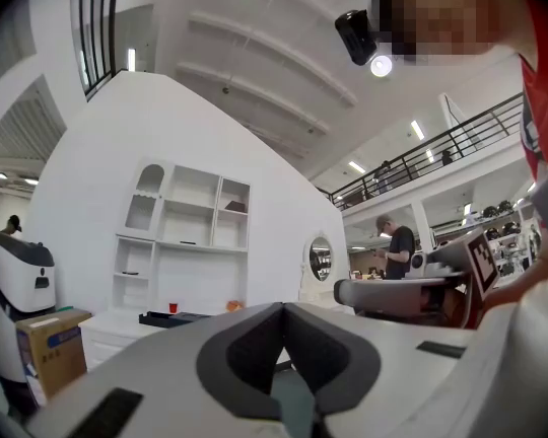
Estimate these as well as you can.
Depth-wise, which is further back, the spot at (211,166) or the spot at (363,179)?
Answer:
the spot at (363,179)
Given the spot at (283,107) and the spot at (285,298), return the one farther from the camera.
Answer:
the spot at (283,107)
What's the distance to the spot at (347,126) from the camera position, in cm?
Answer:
471 cm
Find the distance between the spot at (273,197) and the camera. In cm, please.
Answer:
177 cm
